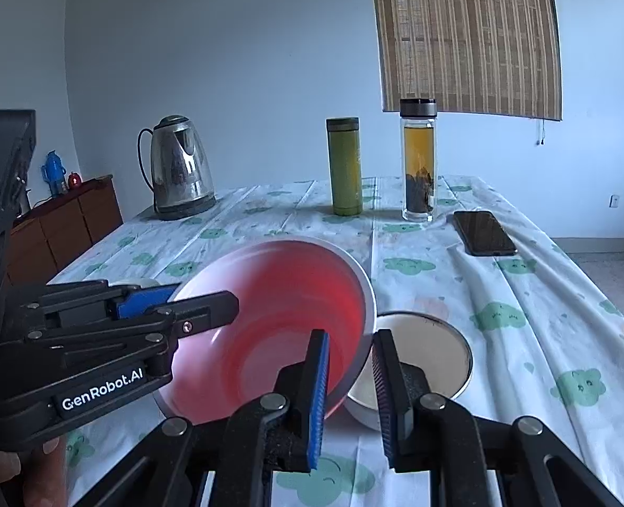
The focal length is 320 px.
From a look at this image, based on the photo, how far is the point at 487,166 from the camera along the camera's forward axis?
1730mm

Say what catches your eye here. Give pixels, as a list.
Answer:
- white enamel bowl [423,361]

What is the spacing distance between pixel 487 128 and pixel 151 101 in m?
2.247

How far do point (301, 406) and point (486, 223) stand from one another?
0.528 m

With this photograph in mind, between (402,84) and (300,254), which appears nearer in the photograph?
(300,254)

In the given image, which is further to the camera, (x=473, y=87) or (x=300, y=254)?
(x=473, y=87)

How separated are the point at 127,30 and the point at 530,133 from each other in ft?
9.513

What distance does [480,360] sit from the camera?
0.256 m

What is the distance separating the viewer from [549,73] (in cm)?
135.1

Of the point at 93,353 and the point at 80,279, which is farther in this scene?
the point at 80,279

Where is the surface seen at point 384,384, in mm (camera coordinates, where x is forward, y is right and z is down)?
(86, 20, 38)

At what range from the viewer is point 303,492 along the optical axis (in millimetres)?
175

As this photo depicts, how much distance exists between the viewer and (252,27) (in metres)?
1.603

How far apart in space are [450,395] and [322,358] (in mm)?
136

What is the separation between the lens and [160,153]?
71.1 centimetres

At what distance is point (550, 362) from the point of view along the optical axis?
22.9 centimetres

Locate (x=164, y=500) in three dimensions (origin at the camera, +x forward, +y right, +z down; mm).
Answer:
(45, -31, 48)

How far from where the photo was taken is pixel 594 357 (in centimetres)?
21.4
